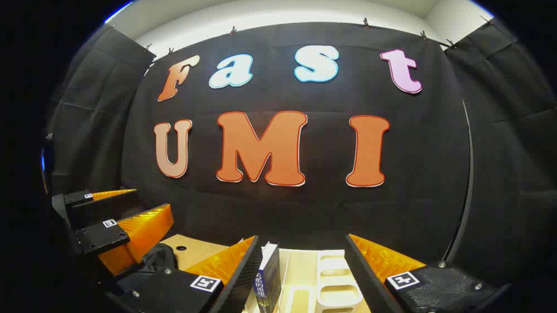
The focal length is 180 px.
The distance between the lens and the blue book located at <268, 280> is 11.7 in.
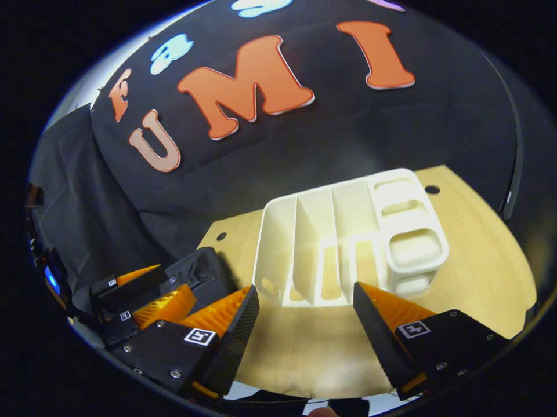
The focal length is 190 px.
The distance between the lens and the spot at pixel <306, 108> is 17.0 in.
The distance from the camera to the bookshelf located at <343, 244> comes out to 17.6 in.
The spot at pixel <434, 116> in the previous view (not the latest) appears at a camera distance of 20.7 in.
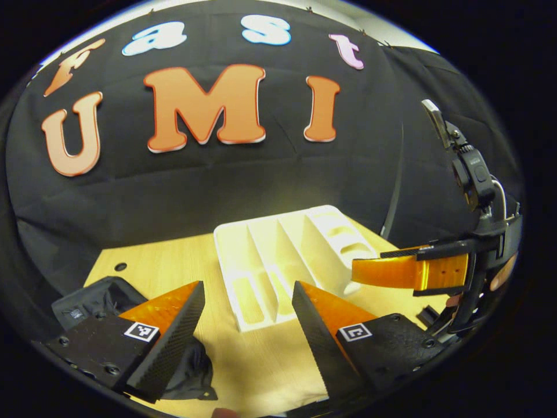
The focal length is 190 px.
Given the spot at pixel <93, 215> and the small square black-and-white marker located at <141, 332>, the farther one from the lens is the spot at pixel <93, 215>.
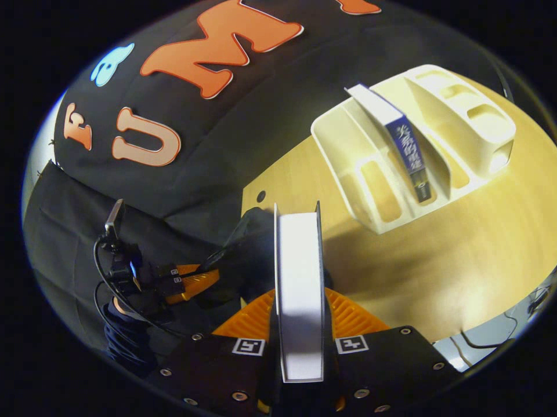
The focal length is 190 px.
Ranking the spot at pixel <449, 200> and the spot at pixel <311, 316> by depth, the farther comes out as the spot at pixel <449, 200>.
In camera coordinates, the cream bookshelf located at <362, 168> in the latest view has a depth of 17.5 in.
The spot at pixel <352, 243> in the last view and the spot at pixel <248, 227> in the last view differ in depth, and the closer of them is the spot at pixel <352, 243> in the last view.
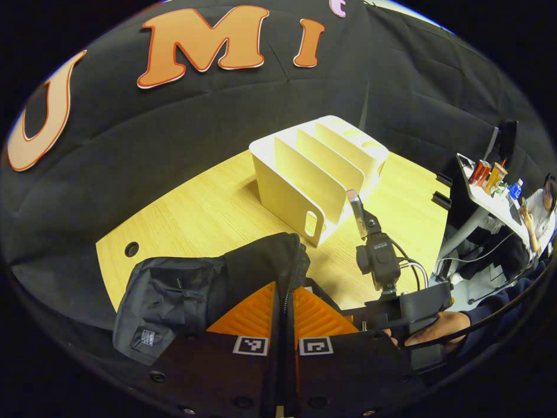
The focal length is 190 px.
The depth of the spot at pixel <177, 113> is 16.2 in.
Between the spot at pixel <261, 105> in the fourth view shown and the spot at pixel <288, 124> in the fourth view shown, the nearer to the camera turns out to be the spot at pixel <261, 105> in the fourth view shown.
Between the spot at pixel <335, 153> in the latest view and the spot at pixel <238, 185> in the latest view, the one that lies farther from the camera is the spot at pixel <238, 185> in the latest view.
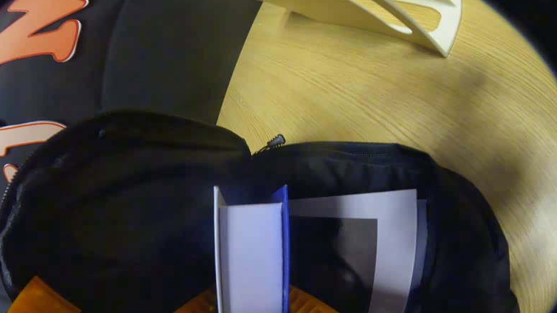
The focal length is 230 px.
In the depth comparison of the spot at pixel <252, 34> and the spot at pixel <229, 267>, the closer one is the spot at pixel <229, 267>.
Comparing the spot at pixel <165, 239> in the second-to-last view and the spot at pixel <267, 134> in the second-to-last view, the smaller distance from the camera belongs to the spot at pixel <165, 239> in the second-to-last view.
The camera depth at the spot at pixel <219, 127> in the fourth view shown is 21.8 in.
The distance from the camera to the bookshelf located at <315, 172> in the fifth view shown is 16.7 in.
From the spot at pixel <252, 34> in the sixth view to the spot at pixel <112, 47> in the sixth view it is 12.2 in.
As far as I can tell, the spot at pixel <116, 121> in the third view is 13.7 in from the camera.
